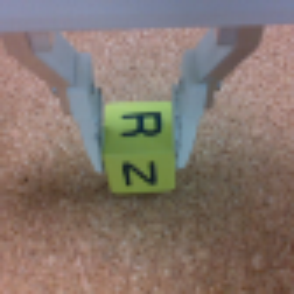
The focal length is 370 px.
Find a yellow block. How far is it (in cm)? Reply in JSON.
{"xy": [138, 152], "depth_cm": 17.5}
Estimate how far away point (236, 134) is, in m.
0.224
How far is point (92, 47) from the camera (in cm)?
28.8
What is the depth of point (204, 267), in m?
0.172
